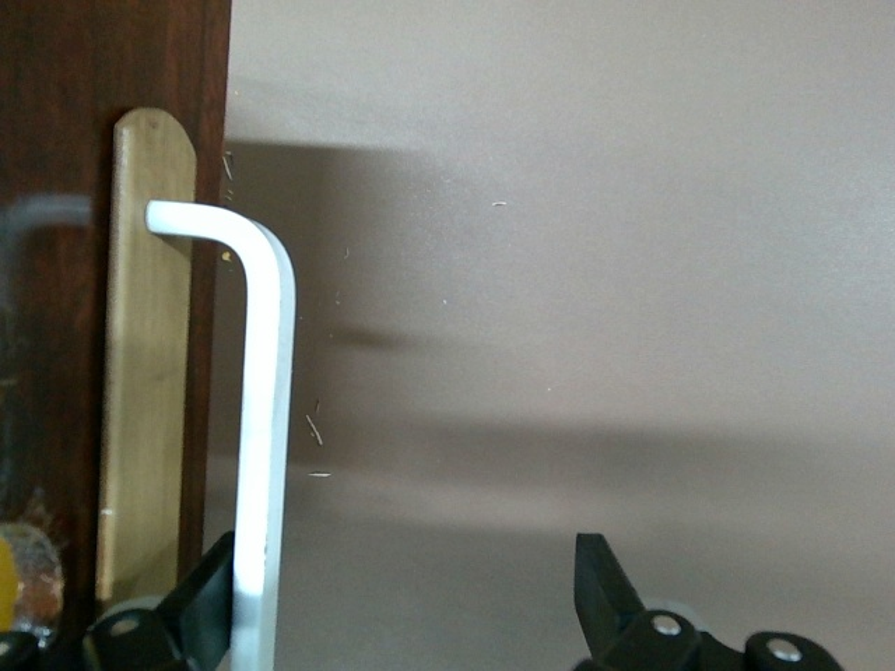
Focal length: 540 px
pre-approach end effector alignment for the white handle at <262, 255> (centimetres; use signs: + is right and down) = -3.2, -8.5
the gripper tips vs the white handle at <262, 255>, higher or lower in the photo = lower
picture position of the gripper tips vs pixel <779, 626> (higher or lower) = higher
